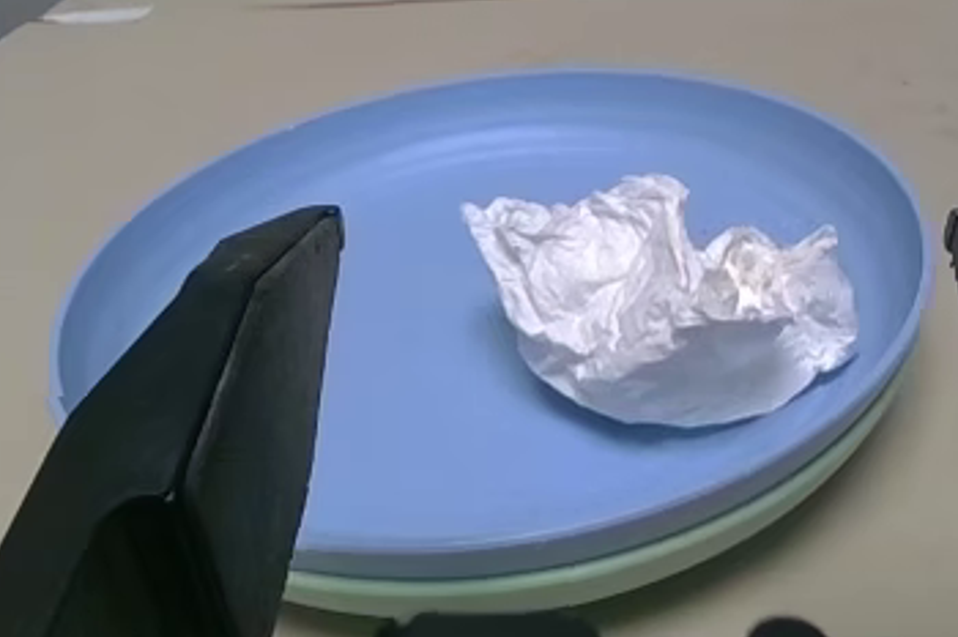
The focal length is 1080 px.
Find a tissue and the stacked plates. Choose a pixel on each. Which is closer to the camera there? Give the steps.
Tissue: at (655, 299), depth: about 20.1 cm
Stacked plates: at (411, 438), depth: about 22.7 cm
Comparison: 20.1 < 22.7
Closer to the camera: tissue
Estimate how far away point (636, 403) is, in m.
0.202
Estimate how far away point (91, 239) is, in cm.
33.4
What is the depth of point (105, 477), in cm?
7.8
